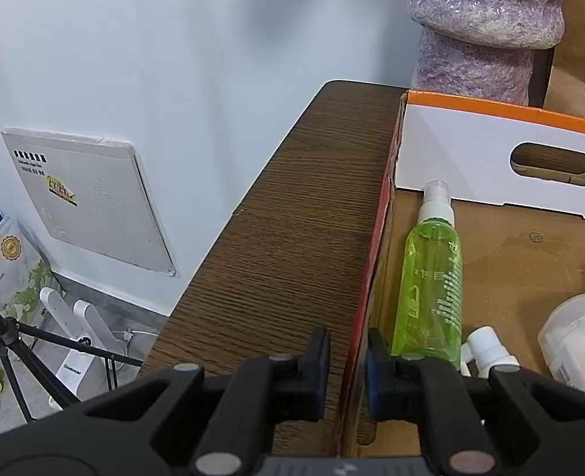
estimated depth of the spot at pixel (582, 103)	31.4 centimeters
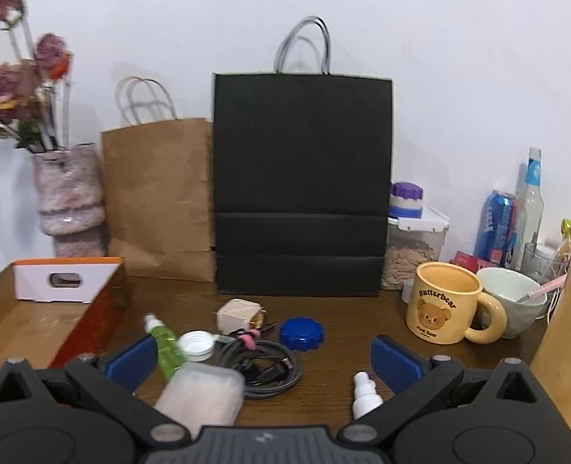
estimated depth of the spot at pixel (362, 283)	48.9 centimeters
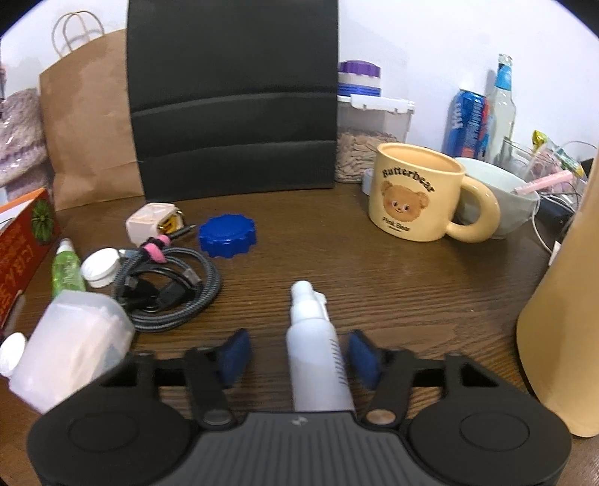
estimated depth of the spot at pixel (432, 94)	37.8 centimeters
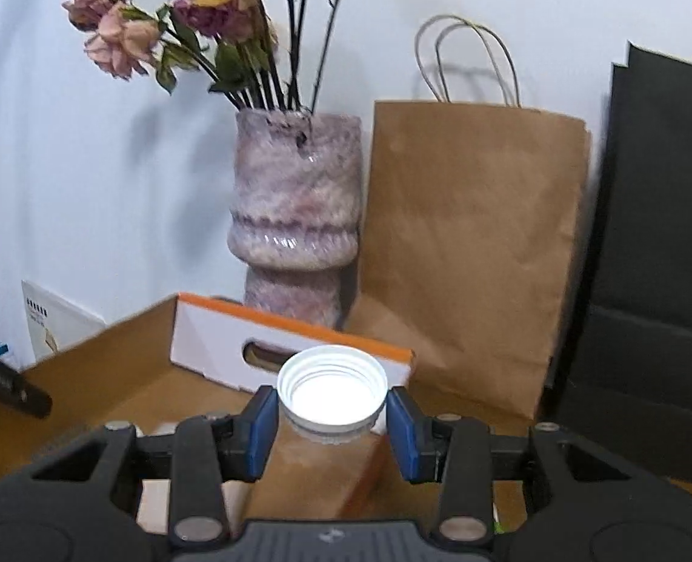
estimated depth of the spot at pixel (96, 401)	31.8 centimeters
